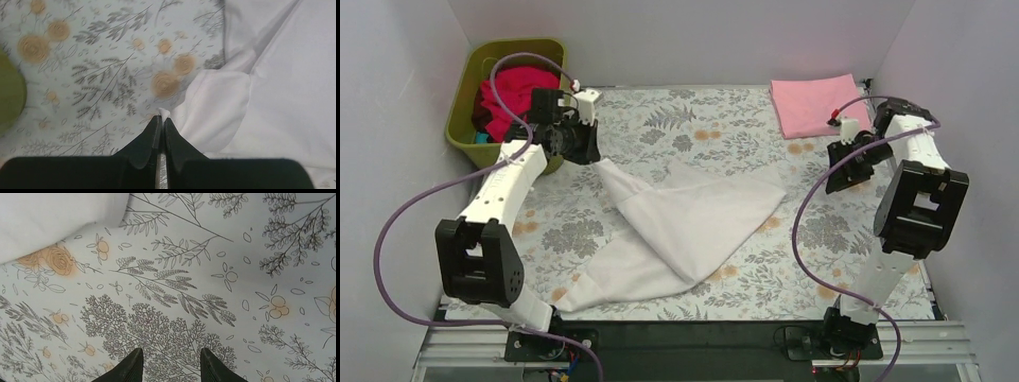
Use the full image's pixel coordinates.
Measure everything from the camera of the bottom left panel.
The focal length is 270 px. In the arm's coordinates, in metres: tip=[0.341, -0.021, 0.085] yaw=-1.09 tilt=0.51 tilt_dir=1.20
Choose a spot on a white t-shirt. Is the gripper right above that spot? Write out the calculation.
White t-shirt: pixel (28, 198)
Where the gripper would land: (205, 301)
Error right in the picture ≈ -0.154 m
Error up in the picture ≈ 0.069 m
Picture right, in the arm's axes = (cos(yaw), sin(yaw)) = (cos(-1.09), sin(-1.09)) = (0.462, -0.887)
Picture up, in the arm's axes = (-sin(yaw), cos(yaw)) = (0.887, 0.462)
Move = error right × picture right + error up × picture up = -0.154 × (0.462, -0.887) + 0.069 × (0.887, 0.462) = (-0.010, 0.168) m
Goal = tip + move = (0.341, -0.021) + (-0.010, 0.168) = (0.331, 0.147) m
Length of the move = √((-0.010)² + 0.168²) = 0.168 m
Lined up (within 0.02 m)? 0.168 ≥ 0.02, so no
